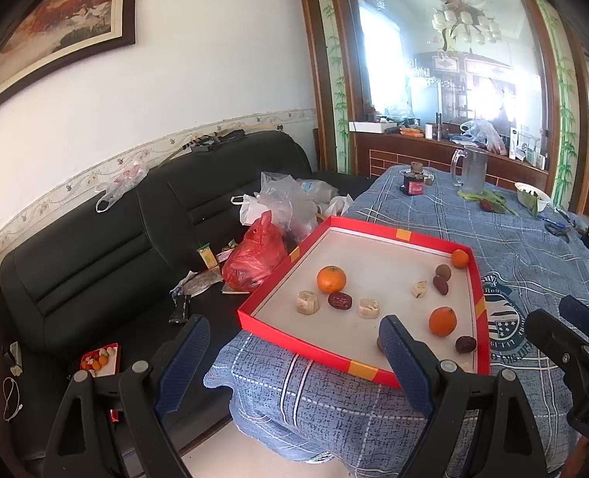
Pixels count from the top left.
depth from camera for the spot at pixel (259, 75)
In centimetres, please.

126.8cm

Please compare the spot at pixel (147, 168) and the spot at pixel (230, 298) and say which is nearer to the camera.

The spot at pixel (230, 298)

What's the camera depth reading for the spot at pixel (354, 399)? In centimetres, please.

16.5cm

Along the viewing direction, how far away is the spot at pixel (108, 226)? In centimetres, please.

70.1cm

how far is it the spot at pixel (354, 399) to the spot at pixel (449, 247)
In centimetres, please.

28.4cm

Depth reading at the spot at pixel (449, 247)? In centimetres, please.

32.6cm

